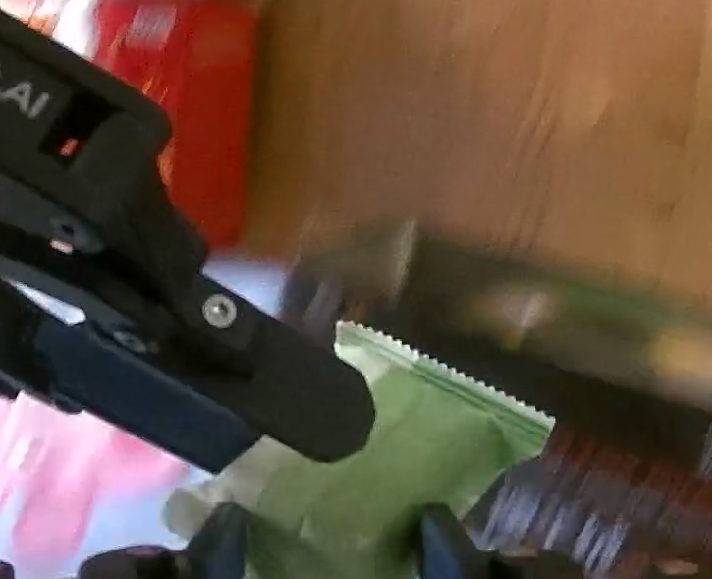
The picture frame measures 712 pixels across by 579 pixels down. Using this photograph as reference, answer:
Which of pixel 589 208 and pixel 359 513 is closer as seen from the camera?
pixel 359 513

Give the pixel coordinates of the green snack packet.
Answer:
(347,491)

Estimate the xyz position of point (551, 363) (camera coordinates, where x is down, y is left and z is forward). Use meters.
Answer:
(0.024, -0.067, 0.243)

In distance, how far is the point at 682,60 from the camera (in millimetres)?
422

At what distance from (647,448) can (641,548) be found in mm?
39

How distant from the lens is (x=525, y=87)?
48.8 cm

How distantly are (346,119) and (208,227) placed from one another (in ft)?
0.45

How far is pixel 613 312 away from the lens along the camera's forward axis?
13.54 inches

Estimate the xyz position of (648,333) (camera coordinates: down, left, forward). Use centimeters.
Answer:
(2.0, -14.3, 33.6)

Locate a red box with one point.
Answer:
[180,100]

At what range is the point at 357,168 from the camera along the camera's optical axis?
573mm

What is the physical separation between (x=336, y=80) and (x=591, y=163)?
0.21 m

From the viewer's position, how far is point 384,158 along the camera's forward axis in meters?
0.56

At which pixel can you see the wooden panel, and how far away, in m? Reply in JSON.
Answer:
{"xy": [541, 11], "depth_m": 0.465}

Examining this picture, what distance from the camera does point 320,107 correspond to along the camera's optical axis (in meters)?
0.58

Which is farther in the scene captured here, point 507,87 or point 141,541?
point 507,87

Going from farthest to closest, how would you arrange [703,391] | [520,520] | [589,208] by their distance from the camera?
[589,208], [520,520], [703,391]

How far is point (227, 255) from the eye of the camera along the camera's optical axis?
22.33 inches

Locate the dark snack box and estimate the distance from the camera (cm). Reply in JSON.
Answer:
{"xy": [602, 413], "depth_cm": 23.5}

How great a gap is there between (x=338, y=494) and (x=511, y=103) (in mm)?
416

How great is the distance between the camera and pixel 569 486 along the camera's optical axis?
246 mm
